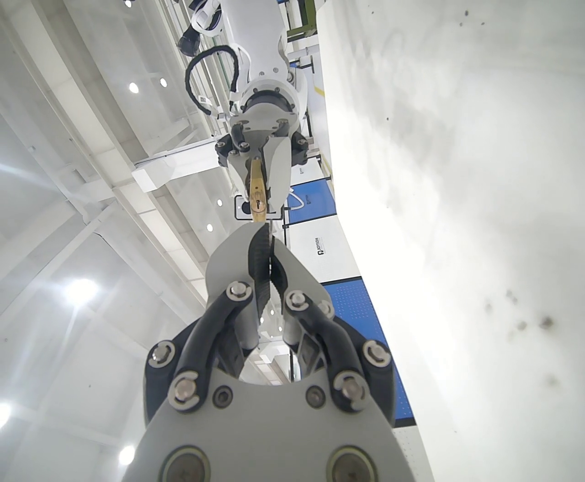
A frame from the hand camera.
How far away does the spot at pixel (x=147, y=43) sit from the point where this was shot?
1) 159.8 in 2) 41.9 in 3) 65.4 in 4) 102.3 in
1

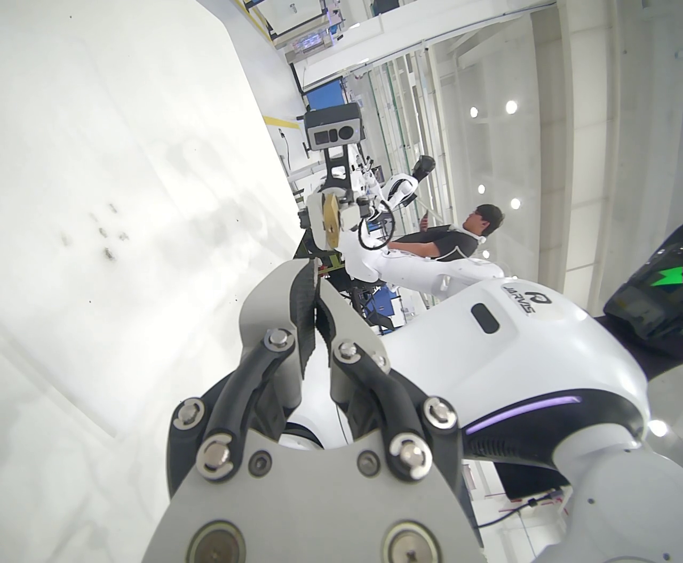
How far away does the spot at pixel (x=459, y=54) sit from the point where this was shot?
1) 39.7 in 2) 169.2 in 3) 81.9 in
2

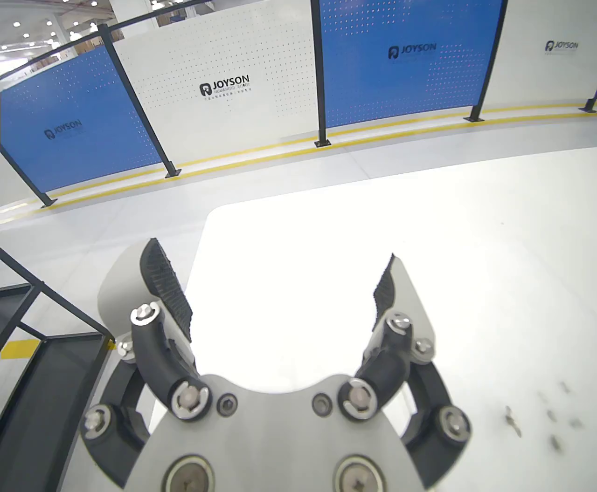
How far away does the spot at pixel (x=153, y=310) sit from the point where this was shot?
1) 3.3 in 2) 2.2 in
1

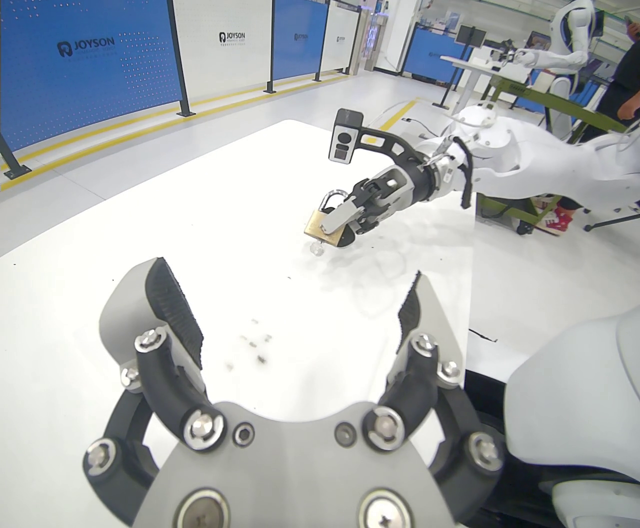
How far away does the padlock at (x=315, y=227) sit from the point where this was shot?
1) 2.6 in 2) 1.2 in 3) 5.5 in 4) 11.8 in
4

